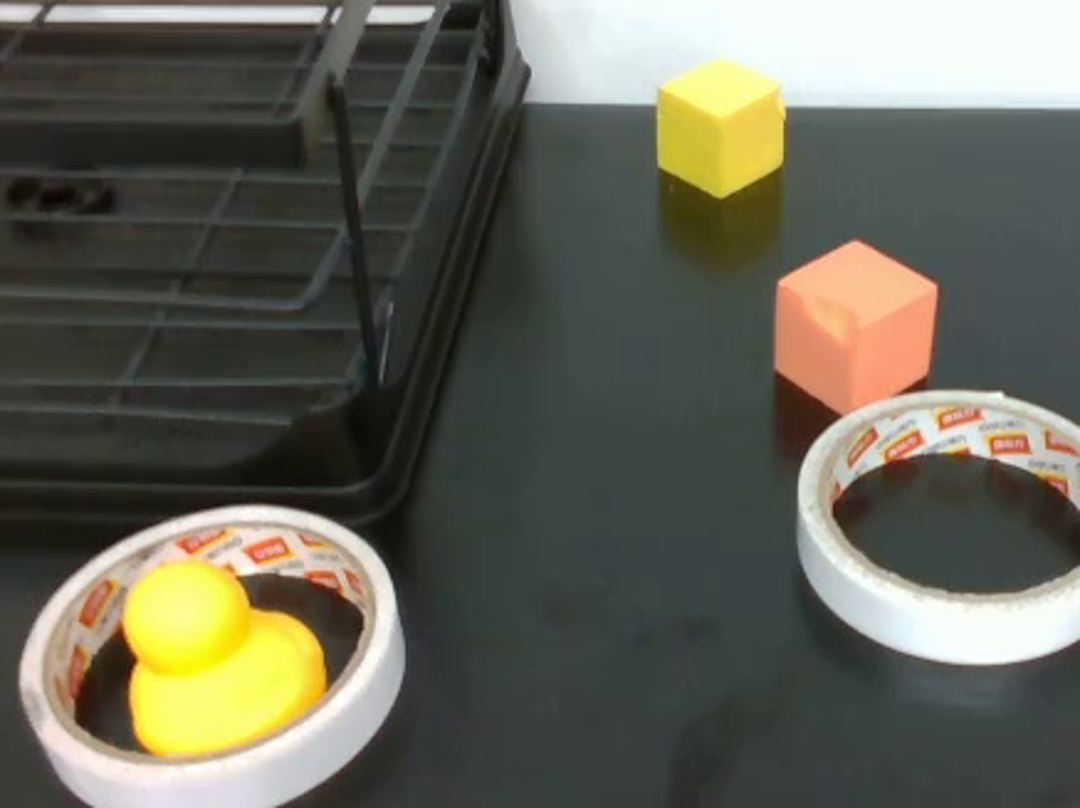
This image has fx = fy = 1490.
Operator: How much jaw opening does the orange cube at (858, 322) require, in centimeters? Reply in plain English.
Robot: To fit around the orange cube at (858, 322), the fingers should spread 5.4 centimetres.
Operator: the yellow duck, width
Report lengths in centimeters. Reply in plain English.
Robot: The breadth of the yellow duck is about 4.7 centimetres.
Operator: Is the rack farther from the camera than the yellow duck, or is it the other way around? Reply in plain English.
Robot: For the rack versus the yellow duck, the deeper object is the rack.
Operator: From this vantage point, how far off is the yellow cube at (720, 124), in centimeters? Reply in plain English.
Robot: Looking through the camera, the yellow cube at (720, 124) is about 60.3 centimetres away.
